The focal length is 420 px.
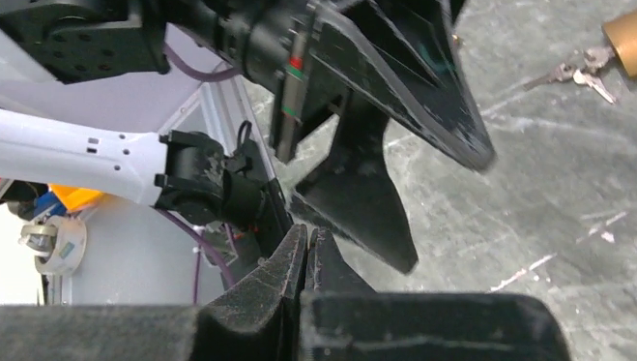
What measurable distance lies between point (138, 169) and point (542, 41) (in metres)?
0.407

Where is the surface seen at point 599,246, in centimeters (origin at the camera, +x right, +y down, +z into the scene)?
(21.4, 5.0, 31.0)

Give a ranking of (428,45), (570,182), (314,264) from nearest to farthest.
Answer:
(314,264), (428,45), (570,182)

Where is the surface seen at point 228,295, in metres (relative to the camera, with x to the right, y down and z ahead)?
(-0.019, 0.024, 0.090)

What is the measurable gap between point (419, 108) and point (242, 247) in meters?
0.419

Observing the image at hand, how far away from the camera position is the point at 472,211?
380mm

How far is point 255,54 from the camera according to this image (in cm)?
22.0

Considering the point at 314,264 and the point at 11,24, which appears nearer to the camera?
the point at 314,264

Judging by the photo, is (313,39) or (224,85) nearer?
(313,39)

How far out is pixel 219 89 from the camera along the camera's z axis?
69.6 cm

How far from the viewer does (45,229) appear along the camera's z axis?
2.549 ft

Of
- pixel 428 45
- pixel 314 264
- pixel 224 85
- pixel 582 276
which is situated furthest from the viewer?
pixel 224 85

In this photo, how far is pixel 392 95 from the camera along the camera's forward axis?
0.153 m

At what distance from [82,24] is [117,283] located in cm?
58.0

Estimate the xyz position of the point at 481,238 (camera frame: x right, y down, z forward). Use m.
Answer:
(0.145, 0.051, 0.366)

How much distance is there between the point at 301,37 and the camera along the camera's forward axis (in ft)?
0.557

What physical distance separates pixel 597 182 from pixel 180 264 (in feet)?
1.719

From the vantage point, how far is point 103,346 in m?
0.033

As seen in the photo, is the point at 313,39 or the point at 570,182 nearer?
the point at 313,39

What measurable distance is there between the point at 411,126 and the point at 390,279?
0.918 feet

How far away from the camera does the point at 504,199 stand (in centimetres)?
36.5

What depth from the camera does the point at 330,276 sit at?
0.314ft

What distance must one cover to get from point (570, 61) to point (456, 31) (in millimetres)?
127
